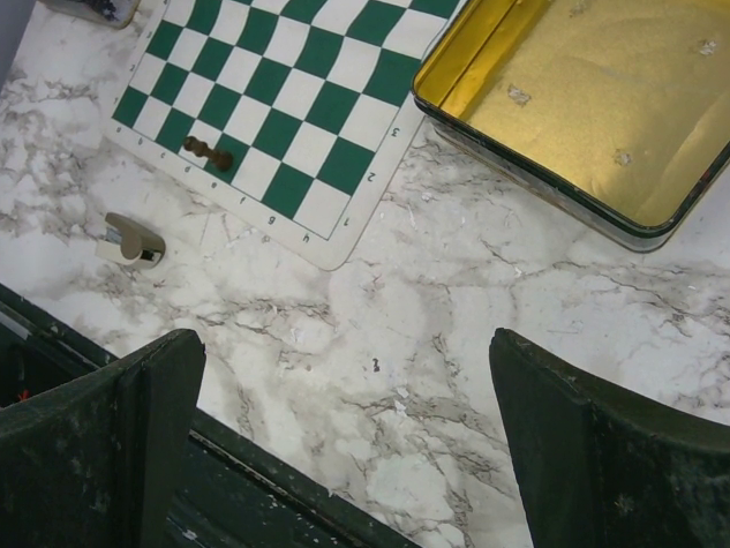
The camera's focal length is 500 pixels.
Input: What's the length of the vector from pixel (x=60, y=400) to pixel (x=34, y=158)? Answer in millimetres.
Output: Roughly 581 mm
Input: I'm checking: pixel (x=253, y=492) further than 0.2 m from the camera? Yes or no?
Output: Yes
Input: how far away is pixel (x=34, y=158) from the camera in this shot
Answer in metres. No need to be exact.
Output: Roughly 0.55 m
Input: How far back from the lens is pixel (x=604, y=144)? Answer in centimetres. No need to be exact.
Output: Roughly 30 cm
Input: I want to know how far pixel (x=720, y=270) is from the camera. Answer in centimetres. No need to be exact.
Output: Roughly 27 cm
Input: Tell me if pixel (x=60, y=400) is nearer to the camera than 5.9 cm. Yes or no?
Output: No
